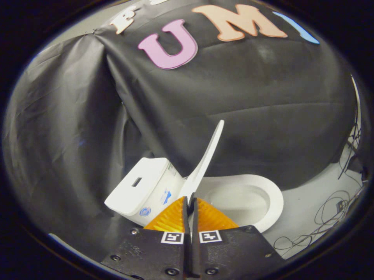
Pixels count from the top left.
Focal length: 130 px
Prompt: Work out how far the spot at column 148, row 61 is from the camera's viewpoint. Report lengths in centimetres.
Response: around 47.3 cm

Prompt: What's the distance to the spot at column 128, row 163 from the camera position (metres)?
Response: around 0.571 m

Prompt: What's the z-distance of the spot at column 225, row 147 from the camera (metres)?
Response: around 0.553 m

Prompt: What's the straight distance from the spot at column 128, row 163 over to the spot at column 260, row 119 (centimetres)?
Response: around 64.4 cm

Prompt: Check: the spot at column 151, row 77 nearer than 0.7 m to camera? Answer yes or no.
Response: yes

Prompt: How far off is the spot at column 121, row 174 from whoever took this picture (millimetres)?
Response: around 519 mm

